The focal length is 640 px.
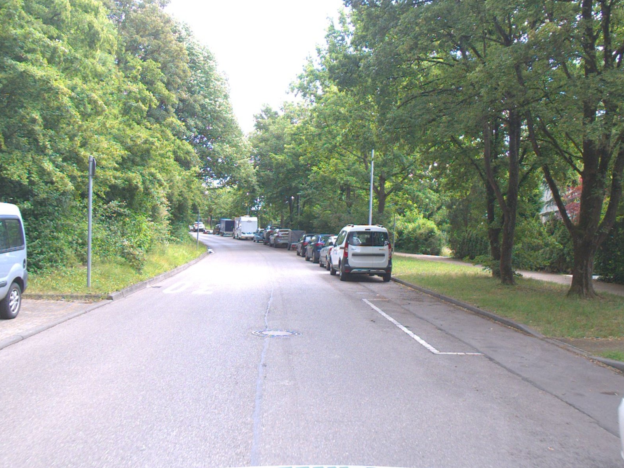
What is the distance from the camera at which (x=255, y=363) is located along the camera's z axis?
7.54m

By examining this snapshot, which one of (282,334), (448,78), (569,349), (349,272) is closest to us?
(569,349)

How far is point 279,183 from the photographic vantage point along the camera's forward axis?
64.7 meters

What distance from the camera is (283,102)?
2632 inches

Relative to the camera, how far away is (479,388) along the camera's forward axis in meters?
6.51

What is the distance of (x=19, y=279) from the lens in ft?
34.5

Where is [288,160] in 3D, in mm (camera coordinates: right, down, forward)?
(-1960, -5754, 52459)

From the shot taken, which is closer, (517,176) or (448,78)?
(448,78)

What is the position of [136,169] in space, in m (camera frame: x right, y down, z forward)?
(-5.77, -2.01, 20.78)

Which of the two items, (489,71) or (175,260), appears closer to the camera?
(489,71)

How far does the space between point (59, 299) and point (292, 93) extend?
974 inches

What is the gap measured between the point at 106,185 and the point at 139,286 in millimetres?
3206

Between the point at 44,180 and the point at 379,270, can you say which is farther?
the point at 379,270

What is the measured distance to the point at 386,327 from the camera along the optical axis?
1073cm

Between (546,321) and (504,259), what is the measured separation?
6385mm

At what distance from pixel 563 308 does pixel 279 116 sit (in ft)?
187

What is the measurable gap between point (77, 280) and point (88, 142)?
12.3ft

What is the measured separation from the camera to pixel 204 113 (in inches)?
1857

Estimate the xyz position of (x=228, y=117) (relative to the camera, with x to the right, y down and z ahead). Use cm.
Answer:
(-636, -843, 4810)

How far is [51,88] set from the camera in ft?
46.7

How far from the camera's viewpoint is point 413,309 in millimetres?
13381

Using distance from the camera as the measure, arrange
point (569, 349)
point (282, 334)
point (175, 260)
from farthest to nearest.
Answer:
point (175, 260)
point (282, 334)
point (569, 349)

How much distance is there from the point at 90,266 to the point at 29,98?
13.1ft
